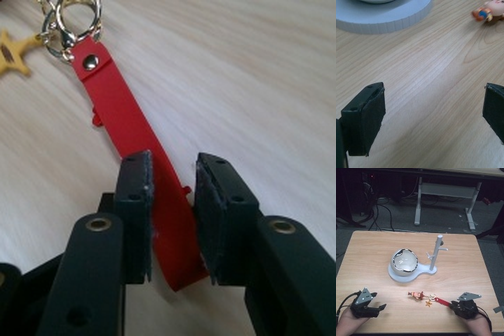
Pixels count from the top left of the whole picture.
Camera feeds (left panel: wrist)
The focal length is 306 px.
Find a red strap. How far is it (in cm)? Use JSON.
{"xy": [132, 126], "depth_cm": 10.3}
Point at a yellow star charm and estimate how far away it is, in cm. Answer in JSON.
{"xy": [7, 53], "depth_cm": 14.3}
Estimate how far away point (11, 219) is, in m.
0.115
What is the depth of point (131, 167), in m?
0.087
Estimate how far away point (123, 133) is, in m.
0.103
